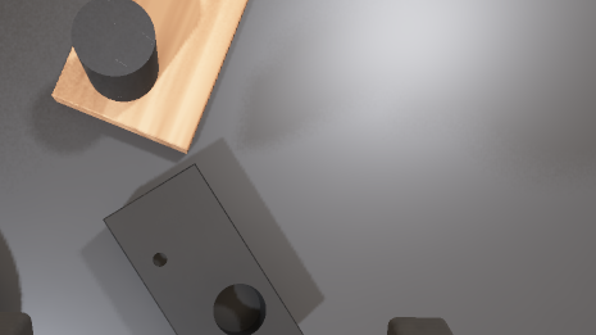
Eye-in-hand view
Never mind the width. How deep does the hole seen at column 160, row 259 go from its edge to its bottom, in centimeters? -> 0.4
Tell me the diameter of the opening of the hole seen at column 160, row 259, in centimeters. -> 0.5
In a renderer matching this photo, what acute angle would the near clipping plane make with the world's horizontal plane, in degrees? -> 15
